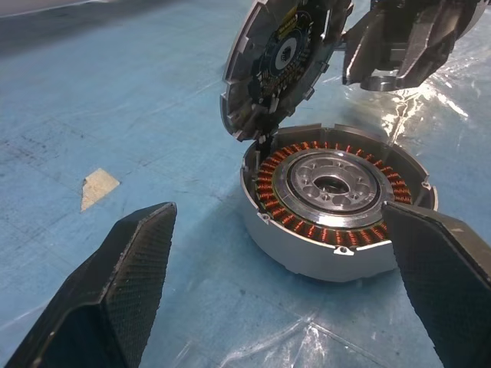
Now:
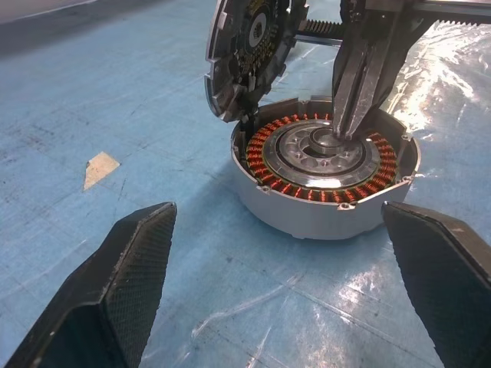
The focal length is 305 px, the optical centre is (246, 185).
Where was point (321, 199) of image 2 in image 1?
moved
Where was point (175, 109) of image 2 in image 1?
[175, 124]
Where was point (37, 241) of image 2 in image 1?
[31, 268]
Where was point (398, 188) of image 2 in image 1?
hidden
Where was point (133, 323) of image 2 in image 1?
on the gripper
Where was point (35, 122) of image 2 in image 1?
[25, 132]
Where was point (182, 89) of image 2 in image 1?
[182, 103]
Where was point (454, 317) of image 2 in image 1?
on the gripper
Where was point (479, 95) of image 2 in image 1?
[476, 121]
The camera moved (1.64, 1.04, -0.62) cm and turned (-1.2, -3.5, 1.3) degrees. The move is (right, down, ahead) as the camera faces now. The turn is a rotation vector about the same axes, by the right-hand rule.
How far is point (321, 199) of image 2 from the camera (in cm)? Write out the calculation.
In image 1: it moved, so can't triangulate
Depth ≈ 13.6 cm
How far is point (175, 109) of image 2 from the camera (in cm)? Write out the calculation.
In image 1: (175, 124)
Lens distortion: small
Corrected for the turn = (175, 124) rotated by (1.2, 3.5, -1.3) degrees = (193, 120)
Shift in x = 193 - 175 = 18 px
Pixels from centre = 193 - 246 = -53 px
Depth = (focal length · move right - pixels from centre · move ahead) / shift = (305 · 1.64 - (-53) · (-0.62)) / 18 = (500.2 - 32.86) / 18 = 467.34 / 18 = 26.0 cm
